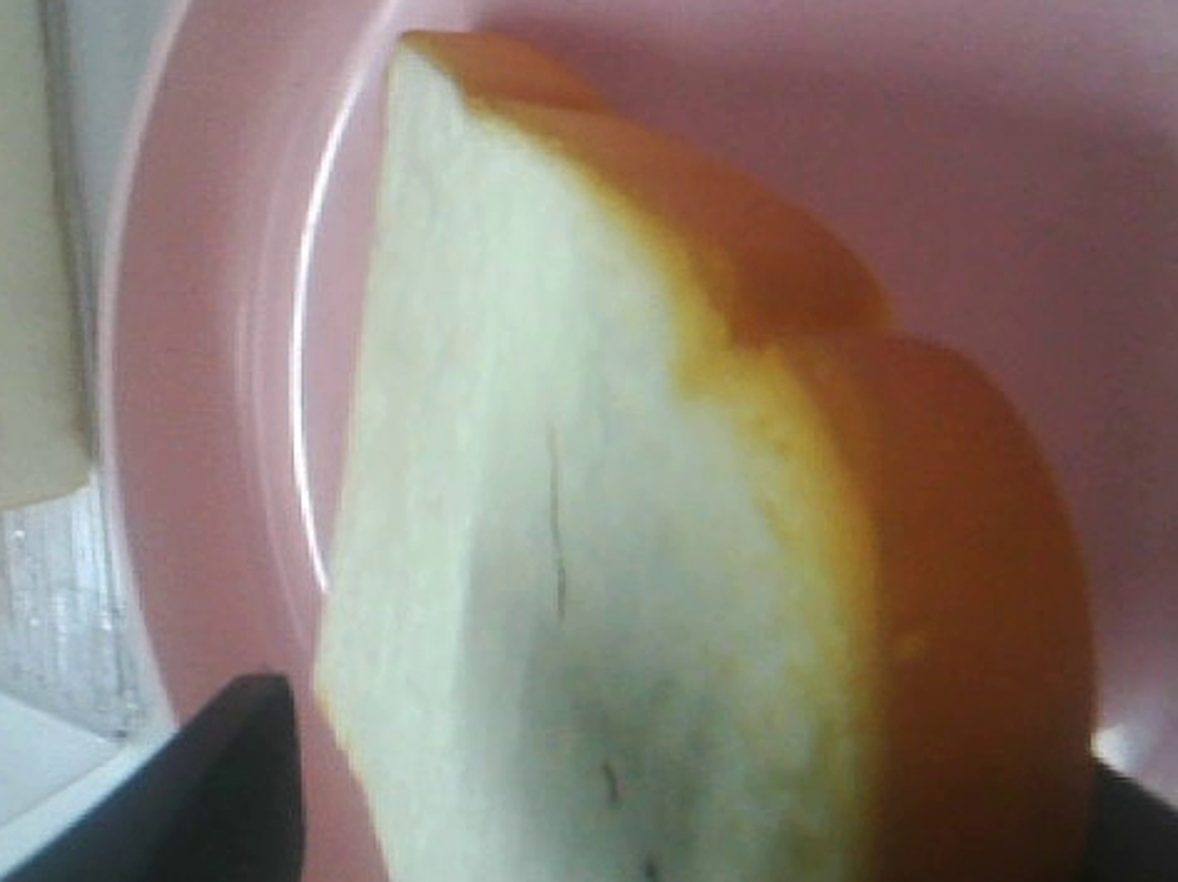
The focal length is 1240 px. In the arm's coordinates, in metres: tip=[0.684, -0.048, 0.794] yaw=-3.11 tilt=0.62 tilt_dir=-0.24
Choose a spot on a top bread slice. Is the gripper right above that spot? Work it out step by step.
Top bread slice: at (623, 833)
Going straight down, the gripper lands at: (568, 748)
Gap right in the image ≈ 0.018 m
Gap up in the image ≈ 0.007 m, after correcting for the viewing angle (in raw pixels, the point is below the landing spot)
Image right, in the arm's axes = (cos(yaw), sin(yaw)) = (cos(-3.11), sin(-3.11)) = (-1.000, -0.032)
Image up, in the arm's axes = (-sin(yaw), cos(yaw)) = (0.032, -1.000)
Move = gap right × image right + gap up × image up = 0.018 × (-1.000, -0.032) + 0.007 × (0.032, -1.000) = (-0.018, -0.008) m
New position = tip + move = (0.684, -0.048) + (-0.018, -0.008) = (0.666, -0.056) m
Distance to move = √((-0.018)² + (-0.008)²) = 0.01970 m
Lined up (within 0.02 m)? 0.01970 < 0.02, so yes
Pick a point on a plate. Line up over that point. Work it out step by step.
Plate: at (1067, 98)
Going straight down, the gripper lands at: (568, 748)
Gap right in the image ≈ 0.030 m
Gap up in the image ≈ 0.062 m
Image right, in the arm's axes = (cos(yaw), sin(yaw)) = (cos(-3.11), sin(-3.11)) = (-1.000, -0.032)
Image up, in the arm's axes = (-sin(yaw), cos(yaw)) = (0.032, -1.000)
Move = gap right × image right + gap up × image up = 0.030 × (-1.000, -0.032) + 0.062 × (0.032, -1.000) = (-0.028, -0.063) m
New position = tip + move = (0.684, -0.048) + (-0.028, -0.063) = (0.656, -0.111) m
Distance to move = √((-0.028)² + (-0.063)²) = 0.069 m
Lined up already (within 0.02 m)? 0.069 ≥ 0.02, so no
